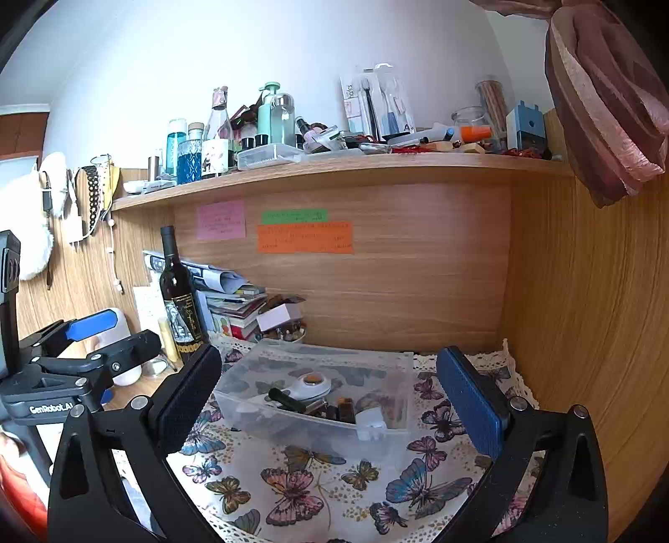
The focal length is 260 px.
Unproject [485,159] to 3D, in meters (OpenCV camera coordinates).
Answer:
(0.164, -0.122, 0.213)

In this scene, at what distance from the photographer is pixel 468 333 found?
47.6 cm

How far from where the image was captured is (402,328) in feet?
1.686

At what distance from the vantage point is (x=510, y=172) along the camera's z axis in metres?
0.226

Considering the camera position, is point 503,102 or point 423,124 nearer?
point 503,102

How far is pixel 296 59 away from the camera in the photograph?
428mm

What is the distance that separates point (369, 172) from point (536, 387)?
382 millimetres

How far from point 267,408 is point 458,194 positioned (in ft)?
1.516

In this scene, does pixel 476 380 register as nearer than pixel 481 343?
Yes

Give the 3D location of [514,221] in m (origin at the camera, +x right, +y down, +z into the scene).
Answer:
(0.345, -0.103, 0.380)

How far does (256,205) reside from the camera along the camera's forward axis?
526 millimetres

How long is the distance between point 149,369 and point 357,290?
495 millimetres

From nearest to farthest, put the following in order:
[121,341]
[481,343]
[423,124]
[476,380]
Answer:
[476,380], [121,341], [423,124], [481,343]

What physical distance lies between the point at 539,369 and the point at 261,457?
0.402m

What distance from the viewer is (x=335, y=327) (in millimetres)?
552

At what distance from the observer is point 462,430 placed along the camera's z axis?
0.272m

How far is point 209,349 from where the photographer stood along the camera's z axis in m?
0.098

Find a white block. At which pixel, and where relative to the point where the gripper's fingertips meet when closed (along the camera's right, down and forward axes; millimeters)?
[372, 420], offset (55, 146, 158)
